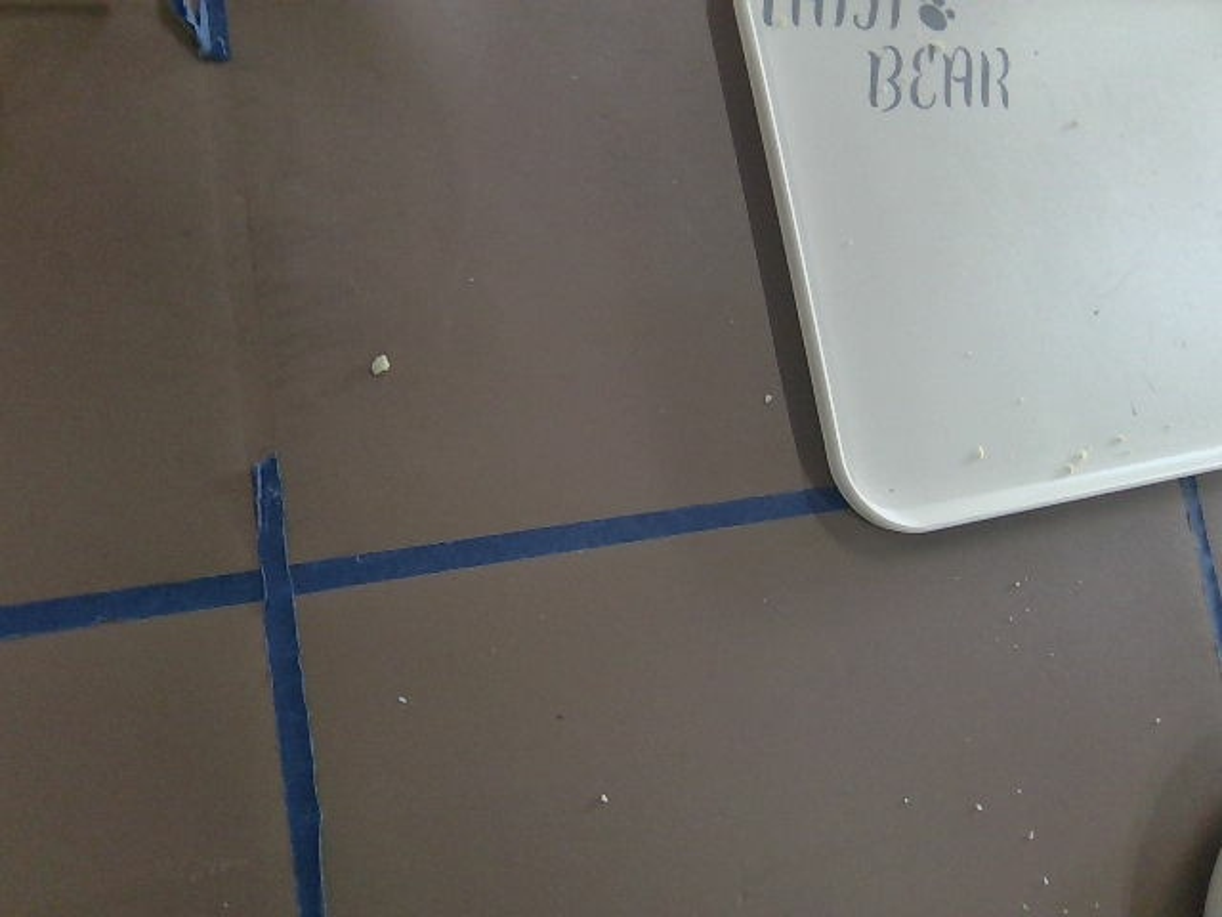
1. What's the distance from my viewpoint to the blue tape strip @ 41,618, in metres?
Roughly 0.26 metres from the viewpoint.
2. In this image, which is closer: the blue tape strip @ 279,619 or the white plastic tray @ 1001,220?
That would be the blue tape strip.
